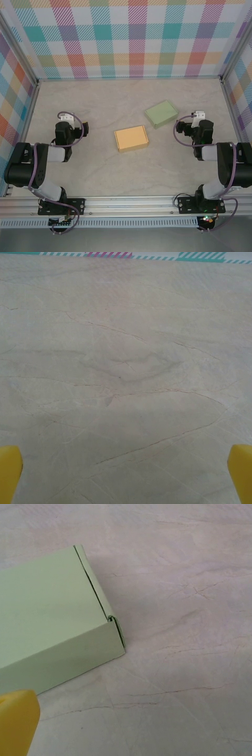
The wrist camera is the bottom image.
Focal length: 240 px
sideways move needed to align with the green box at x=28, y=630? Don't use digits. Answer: Left by eighty-seven millimetres
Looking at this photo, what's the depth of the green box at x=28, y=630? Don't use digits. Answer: One hundred sixty-two millimetres
